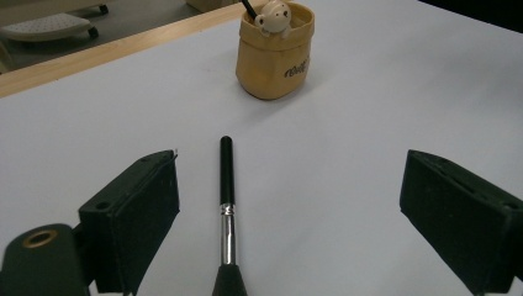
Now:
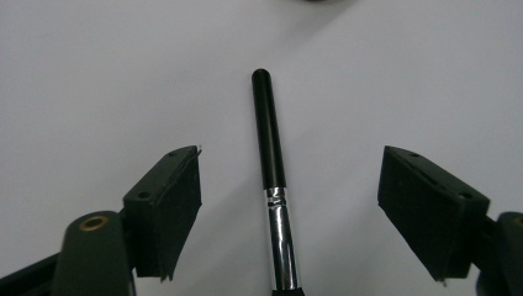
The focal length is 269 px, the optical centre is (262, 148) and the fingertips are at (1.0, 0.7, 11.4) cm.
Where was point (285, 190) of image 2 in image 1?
[234, 207]
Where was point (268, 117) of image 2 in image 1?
[227, 164]
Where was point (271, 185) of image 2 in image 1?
[225, 201]
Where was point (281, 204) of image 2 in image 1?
[231, 214]
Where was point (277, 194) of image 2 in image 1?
[228, 208]
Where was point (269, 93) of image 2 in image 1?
[230, 150]
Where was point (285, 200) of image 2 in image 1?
[233, 212]
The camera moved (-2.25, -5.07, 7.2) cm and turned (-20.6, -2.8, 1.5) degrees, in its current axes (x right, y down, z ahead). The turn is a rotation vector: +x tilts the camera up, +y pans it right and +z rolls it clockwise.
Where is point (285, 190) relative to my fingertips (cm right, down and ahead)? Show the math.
Match in image 1: (234, 207)
Lens distortion: small
Corrected for the turn = (234, 207) rotated by (20.6, 2.8, -1.5) degrees = (248, 110)
Disparity in y = 110 − 190 = -80 px
Pixels from centre = 110 − 148 = -38 px
Depth = (focal length × move down − pixels from centre × move ahead) / disparity = (269 × (-5.07) − (-38) × 7.2) / (-80) = (-1363.83 − (-273.6)) / (-80) = -1090.23 / (-80) = 13.6 cm
Right of the camera = (x − centre x) × depth / focal length = (285 − 262) × 13.6 / 269 = 1.2 cm
Down from the camera = (y − centre y) × depth / focal length = (190 − 148) × 13.6 / 269 = 2.1 cm
From the fingertips = (right, down, depth) − fingertips = (1.2, 2.1, 13.6) − (1.0, 0.7, 11.4) = (0.2, 1.4, 2.2) cm
Between the fingers? no
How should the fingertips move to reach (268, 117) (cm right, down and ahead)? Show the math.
Match in image 1: (227, 164)
Lens distortion: small
Corrected for the turn = (227, 164) rotated by (20.6, 2.8, -1.5) degrees = (238, 66)
Disparity in y = 66 − 117 = -51 px
Pixels from centre = 66 − 148 = -82 px
Depth = (focal length × move down − pixels from centre × move ahead) / disparity = (269 × (-5.07) − (-82) × 7.2) / (-51) = (-1363.83 − (-590.4)) / (-51) = -773.43 / (-51) = 15.2 cm
Right of the camera = (x − centre x) × depth / focal length = (268 − 262) × 15.2 / 269 = 0.3 cm
Down from the camera = (y − centre y) × depth / focal length = (117 − 148) × 15.2 / 269 = -1.8 cm
From the fingertips = (right, down, depth) − fingertips = (0.3, -1.8, 15.2) − (1.0, 0.7, 11.4) = (-0.7, -2.5, 3.8) cm
Between the fingers? no
